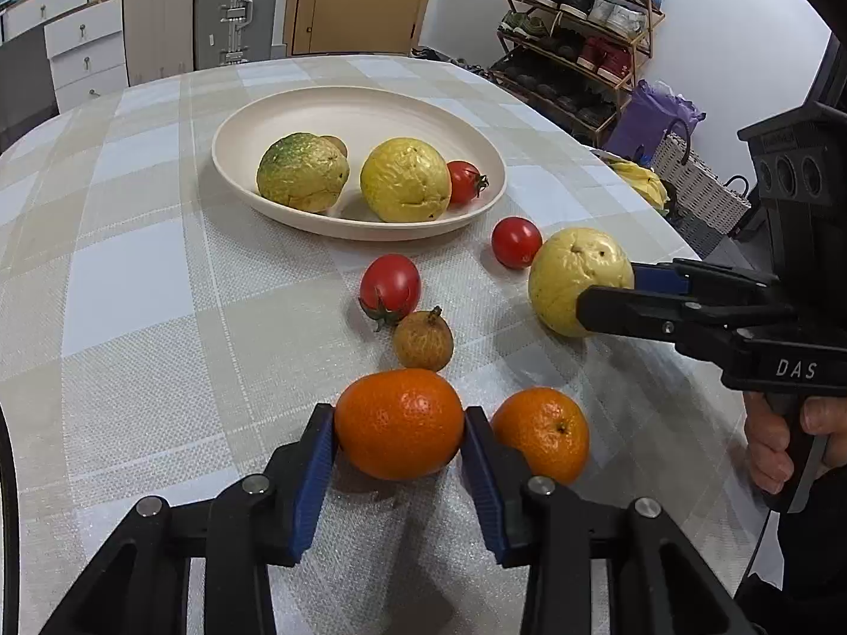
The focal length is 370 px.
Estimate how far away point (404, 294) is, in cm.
15.3
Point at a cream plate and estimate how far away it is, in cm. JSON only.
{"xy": [288, 119], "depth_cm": 25.1}
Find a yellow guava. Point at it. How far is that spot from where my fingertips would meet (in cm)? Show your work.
Where the fingertips would meet: at (396, 414), depth ~ 13.1 cm
Yellow guava: at (406, 180), depth ~ 17.0 cm
Ahead = object depth - fingertip depth = 17.0 - 13.1 = 3.9 cm
Right of the fingertips ~ 0.5 cm
Down from the fingertips ~ -10.2 cm
Total distance = sqrt(ahead**2 + right**2 + down**2) = sqrt(3.9**2 + 0.5**2 + (-10.2)**2) = 10.9 cm
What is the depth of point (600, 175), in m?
0.343
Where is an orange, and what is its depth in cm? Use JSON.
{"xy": [400, 423], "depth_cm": 10.0}
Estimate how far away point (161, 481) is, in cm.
10.5
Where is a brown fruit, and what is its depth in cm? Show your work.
Pixel: (424, 341)
Opposite edges: (396, 355), (451, 330)
Span in pixels = sqrt((451 - 396)**2 + (355 - 330)**2) = 60 px
Physical span ~ 2.4 cm
Distance from the camera = focal length * physical span / span in pixels = 370 * 2.4 / 60 = 14.8 cm
